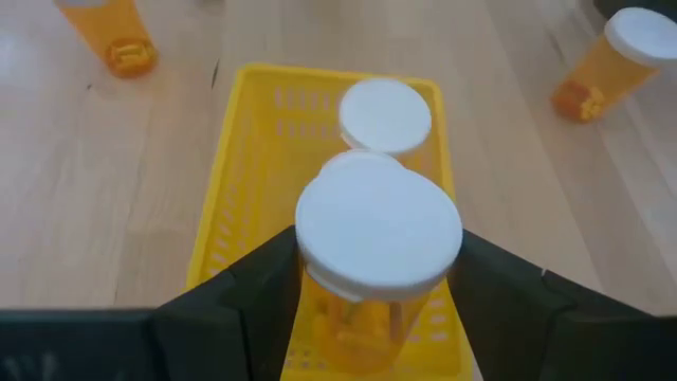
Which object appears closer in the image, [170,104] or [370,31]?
[170,104]

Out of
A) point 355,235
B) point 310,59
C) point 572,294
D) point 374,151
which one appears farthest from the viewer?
point 310,59

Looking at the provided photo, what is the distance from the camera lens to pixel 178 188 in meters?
0.21

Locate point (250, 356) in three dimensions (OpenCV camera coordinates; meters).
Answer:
(-0.017, 0.032, 0.066)

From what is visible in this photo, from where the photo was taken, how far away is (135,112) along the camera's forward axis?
23.5 centimetres

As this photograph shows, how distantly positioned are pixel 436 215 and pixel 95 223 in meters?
0.20

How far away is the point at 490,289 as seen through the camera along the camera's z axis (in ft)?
0.25

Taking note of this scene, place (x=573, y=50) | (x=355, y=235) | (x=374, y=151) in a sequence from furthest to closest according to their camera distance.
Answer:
(x=573, y=50)
(x=374, y=151)
(x=355, y=235)

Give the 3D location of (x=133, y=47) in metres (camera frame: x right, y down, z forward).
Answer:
(-0.141, -0.099, 0.234)

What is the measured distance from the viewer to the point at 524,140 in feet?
0.82

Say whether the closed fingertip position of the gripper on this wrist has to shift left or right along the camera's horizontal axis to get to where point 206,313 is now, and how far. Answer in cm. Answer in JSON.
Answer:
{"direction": "left", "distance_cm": 3.3}

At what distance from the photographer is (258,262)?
0.08 metres

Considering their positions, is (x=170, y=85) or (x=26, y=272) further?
(x=170, y=85)

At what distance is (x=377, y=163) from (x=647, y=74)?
0.23 m

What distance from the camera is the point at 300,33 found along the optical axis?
11.09 inches

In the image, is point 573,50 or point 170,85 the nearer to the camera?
point 170,85

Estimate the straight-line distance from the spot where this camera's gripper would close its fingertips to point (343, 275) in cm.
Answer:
2.5

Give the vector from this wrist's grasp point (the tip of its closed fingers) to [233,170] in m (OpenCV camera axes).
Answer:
(-0.061, -0.028, 0.056)

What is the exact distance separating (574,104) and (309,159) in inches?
8.02

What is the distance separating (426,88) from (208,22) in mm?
199

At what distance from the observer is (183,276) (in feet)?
0.62

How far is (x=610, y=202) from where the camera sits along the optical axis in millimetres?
233

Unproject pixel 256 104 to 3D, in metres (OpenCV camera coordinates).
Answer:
(-0.046, -0.049, 0.191)

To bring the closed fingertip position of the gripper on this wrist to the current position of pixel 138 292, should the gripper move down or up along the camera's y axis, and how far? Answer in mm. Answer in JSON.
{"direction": "down", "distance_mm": 36}

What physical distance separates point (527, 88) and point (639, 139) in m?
0.09

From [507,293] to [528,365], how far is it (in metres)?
0.01

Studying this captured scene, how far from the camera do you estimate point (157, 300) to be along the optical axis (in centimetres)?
18.4
